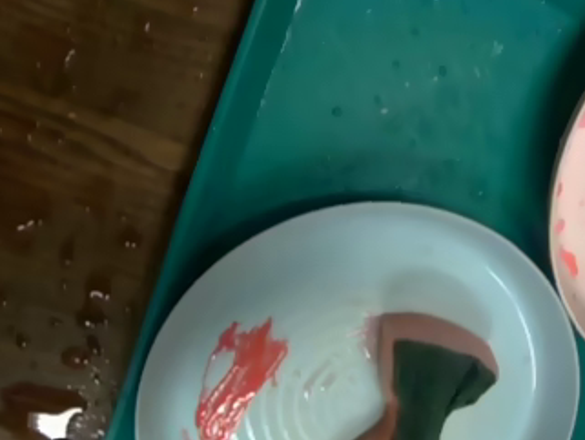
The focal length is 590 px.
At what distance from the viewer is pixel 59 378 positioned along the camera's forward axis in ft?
0.815

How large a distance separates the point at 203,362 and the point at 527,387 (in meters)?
0.147

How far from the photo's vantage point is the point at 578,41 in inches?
9.10

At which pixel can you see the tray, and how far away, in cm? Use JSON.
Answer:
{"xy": [390, 81], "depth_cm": 23.0}

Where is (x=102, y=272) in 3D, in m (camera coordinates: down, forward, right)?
(0.021, 0.240, -0.072)

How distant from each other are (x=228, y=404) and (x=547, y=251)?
0.154 m

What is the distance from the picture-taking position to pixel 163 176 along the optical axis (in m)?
0.234

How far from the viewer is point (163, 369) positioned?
23.8 cm

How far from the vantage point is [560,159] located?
220 mm

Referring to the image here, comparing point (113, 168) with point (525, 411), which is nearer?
point (113, 168)

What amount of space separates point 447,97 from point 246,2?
0.083 meters

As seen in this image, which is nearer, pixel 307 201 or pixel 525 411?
pixel 307 201

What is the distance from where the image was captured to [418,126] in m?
0.234

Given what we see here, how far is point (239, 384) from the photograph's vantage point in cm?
25.0

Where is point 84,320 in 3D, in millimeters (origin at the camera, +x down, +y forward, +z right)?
(40, 244, -81)

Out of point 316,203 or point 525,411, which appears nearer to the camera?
point 316,203

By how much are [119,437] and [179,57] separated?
0.151m

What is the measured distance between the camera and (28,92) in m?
0.225
